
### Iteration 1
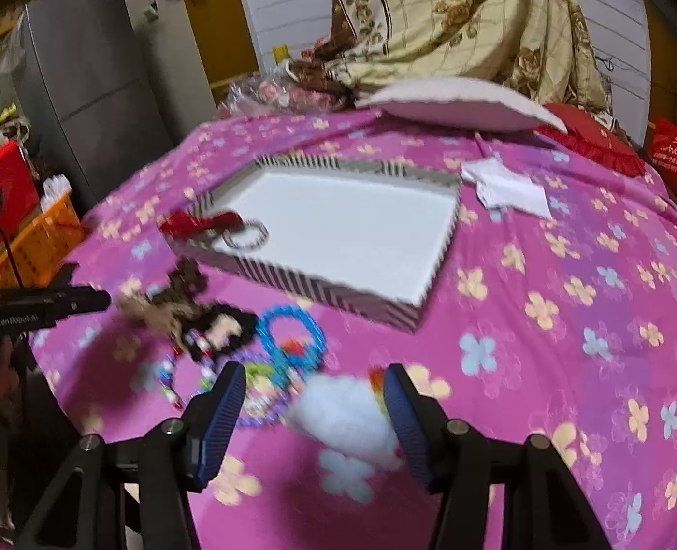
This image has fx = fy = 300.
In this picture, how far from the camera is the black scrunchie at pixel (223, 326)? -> Around 262mm.
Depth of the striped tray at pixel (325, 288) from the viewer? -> Around 243mm.
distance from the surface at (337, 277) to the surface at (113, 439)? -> Around 268mm.

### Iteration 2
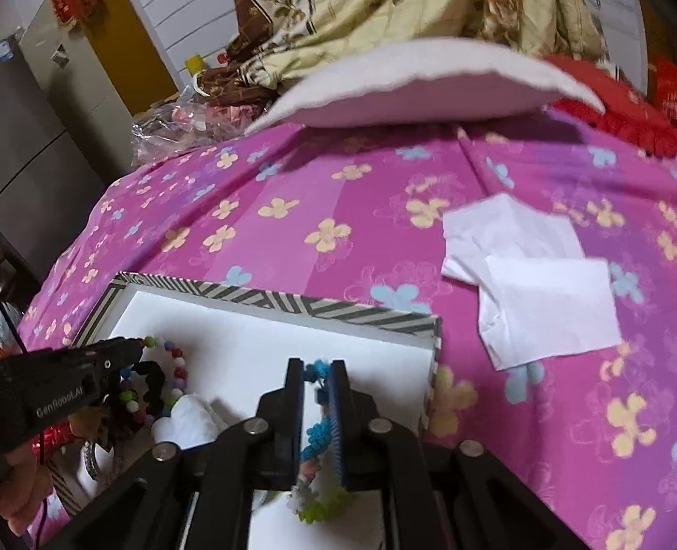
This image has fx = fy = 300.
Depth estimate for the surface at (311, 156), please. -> Around 372mm.
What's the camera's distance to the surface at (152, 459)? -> Around 54mm.
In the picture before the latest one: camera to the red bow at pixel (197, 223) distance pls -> Around 331mm.
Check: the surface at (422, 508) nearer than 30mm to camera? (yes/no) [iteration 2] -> No.
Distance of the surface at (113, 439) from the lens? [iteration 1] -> Around 177mm.
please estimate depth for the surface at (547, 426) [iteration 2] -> Around 110mm.
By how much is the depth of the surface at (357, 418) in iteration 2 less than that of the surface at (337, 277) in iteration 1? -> 204mm.
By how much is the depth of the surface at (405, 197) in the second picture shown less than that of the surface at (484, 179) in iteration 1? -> 88mm.
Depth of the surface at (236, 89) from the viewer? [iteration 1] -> Around 803mm.
